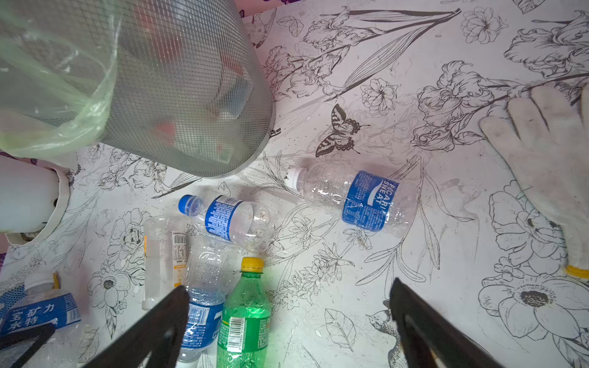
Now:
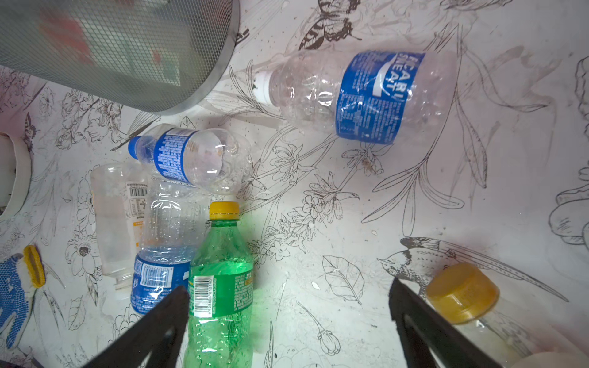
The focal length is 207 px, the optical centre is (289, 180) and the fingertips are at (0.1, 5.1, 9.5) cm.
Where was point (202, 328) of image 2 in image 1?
[232, 361]
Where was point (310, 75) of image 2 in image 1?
[327, 180]
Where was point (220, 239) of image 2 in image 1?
[249, 288]
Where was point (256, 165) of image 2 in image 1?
[278, 229]
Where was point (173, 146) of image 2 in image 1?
[223, 212]
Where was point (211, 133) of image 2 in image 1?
[251, 205]
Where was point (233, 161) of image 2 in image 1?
[266, 228]
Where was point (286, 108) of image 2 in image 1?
[307, 194]
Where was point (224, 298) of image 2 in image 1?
[251, 337]
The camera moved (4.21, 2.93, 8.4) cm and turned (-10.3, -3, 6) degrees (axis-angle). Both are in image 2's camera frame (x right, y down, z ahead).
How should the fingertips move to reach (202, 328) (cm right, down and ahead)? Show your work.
Same point in image 1: (232, 361)
Lens distortion: small
Without the rotation = (232, 361) rotated by (10.3, 3, -6) degrees = (265, 306)
Disparity in x = 265 − 202 = 63 px
Pixels from centre = 265 − 289 = -24 px
Depth = (focal length × move right − pixels from centre × move ahead) / disparity = (207 × 4.21 − (-24) × 8.4) / 63 = (871.47 − (-201.6)) / 63 = 1073.07 / 63 = 17.0 cm
Right of the camera ≈ -7.1 cm
Down from the camera ≈ 11.4 cm
Offset = (right, down, depth) − fingertips = (-7.1, 11.4, 17.0) − (0.1, 5.1, 9.5) = (-7.2, 6.3, 7.5) cm
Between the fingers? no
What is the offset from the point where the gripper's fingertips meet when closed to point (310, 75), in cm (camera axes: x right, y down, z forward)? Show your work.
Same point in image 1: (327, 180)
Lens distortion: small, but non-square pixels can throw off triangulation
Estimated depth ≈ 17.4 cm
Right of the camera ≈ 1.8 cm
Down from the camera ≈ -8.2 cm
Offset = (right, down, depth) − fingertips = (1.8, -8.2, 17.4) − (0.1, 5.1, 9.5) = (1.7, -13.3, 7.9) cm
Between the fingers? no
